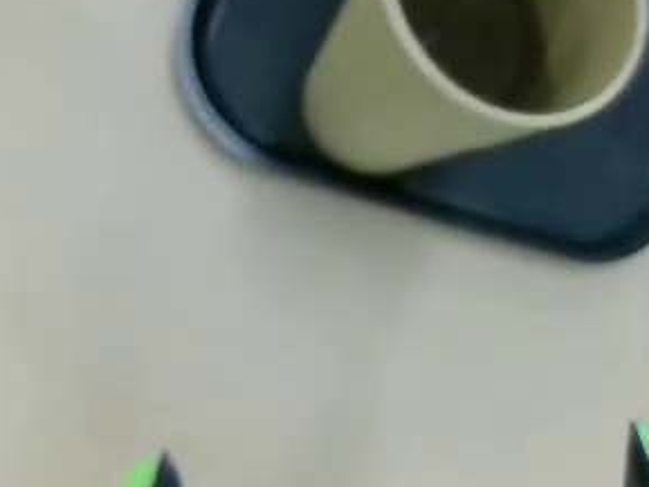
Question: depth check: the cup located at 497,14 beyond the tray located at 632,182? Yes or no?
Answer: no

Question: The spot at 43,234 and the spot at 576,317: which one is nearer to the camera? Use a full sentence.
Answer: Between the spot at 43,234 and the spot at 576,317, the one more in the foreground is the spot at 43,234.

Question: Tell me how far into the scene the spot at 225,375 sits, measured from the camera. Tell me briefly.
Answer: The spot at 225,375 sits 35.3 centimetres from the camera.

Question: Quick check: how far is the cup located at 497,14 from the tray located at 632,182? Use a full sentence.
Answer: In the real scene, the cup located at 497,14 and the tray located at 632,182 are separated by 13.5 centimetres, point to point.

